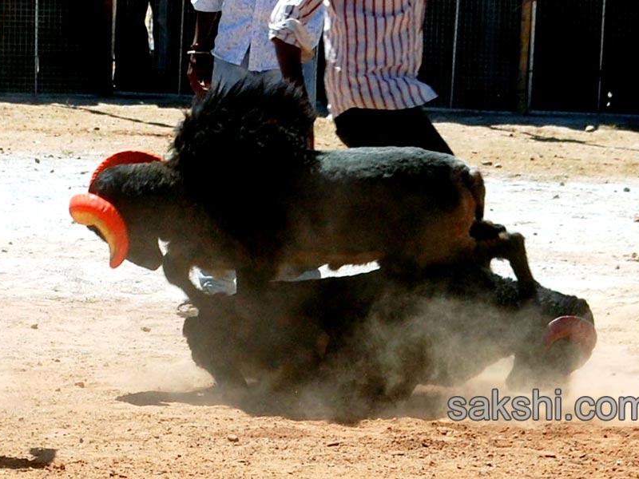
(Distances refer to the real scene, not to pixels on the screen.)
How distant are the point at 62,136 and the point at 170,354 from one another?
17.1 meters

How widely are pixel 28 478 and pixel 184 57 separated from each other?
1224 inches

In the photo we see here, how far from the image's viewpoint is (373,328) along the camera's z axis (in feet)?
37.5

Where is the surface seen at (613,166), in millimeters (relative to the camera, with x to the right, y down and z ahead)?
(3318, -826, 28123)

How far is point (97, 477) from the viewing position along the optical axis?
836cm

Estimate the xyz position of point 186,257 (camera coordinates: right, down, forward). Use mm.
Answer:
(-623, 84, 11660)

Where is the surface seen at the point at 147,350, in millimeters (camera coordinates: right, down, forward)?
(-898, 581, 12997)

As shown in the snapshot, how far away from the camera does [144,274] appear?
53.6 feet

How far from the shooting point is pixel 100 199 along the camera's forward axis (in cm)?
1113

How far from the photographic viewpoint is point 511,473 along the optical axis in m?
8.69

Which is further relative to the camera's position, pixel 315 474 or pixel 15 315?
pixel 15 315

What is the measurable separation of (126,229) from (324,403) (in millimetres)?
1314

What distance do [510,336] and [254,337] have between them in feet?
3.90

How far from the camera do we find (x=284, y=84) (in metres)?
11.8

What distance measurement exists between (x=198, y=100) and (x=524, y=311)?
1961mm

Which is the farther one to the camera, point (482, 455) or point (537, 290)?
point (537, 290)

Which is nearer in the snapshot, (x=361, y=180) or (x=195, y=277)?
(x=361, y=180)

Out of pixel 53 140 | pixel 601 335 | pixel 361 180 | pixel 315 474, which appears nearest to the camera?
pixel 315 474

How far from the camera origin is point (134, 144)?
96.5 ft

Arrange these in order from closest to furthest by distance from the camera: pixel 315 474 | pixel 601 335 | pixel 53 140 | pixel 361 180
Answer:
pixel 315 474, pixel 361 180, pixel 601 335, pixel 53 140

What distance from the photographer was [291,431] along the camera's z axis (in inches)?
390

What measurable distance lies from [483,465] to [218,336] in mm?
2864

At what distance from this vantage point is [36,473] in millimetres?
8388
